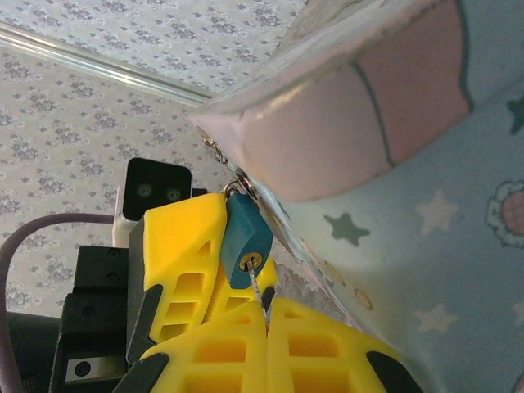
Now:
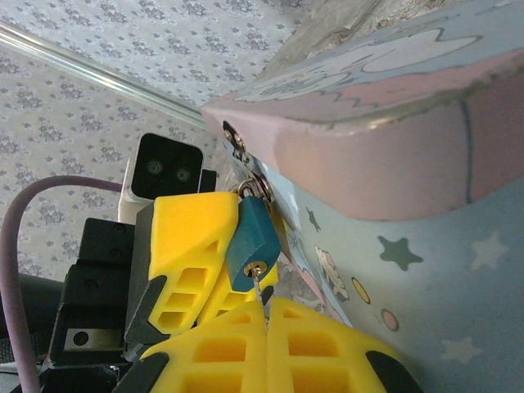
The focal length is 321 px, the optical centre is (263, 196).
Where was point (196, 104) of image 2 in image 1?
[209, 90]
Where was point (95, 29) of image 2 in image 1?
[96, 22]
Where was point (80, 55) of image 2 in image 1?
[87, 50]
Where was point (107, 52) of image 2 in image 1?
[113, 45]
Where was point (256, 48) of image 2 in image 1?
[267, 25]
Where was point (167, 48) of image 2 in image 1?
[172, 34]
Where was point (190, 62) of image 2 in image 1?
[198, 47]
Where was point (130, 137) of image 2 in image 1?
[146, 131]
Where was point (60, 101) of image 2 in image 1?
[73, 100]
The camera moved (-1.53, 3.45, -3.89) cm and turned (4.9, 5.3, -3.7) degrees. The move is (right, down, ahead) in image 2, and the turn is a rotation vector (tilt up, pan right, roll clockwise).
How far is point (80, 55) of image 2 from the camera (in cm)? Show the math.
In image 1: (87, 50)
Lens distortion: small
Corrected for the turn = (87, 50) rotated by (-4.9, -5.3, 3.7) degrees = (63, 63)
Disparity in x = 63 - 80 = -17 px
Pixels from centre = 63 - 263 = -200 px
Depth = (focal length * move right - pixels from centre * move ahead) / disparity = (321 * (-1.53) - (-200) * (-3.89)) / (-17) = (-491.13 - 778) / (-17) = -1269.13 / (-17) = 74.7 cm
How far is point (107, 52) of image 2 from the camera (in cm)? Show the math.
In image 1: (113, 45)
Lens distortion: small
Corrected for the turn = (113, 45) rotated by (-4.9, -5.3, 3.7) degrees = (91, 61)
Disparity in x = 91 - 107 = -16 px
Pixels from centre = 91 - 263 = -172 px
Depth = (focal length * move right - pixels from centre * move ahead) / disparity = (321 * (-1.53) - (-172) * (-3.89)) / (-16) = (-491.13 - 669.08) / (-16) = -1160.21 / (-16) = 72.5 cm
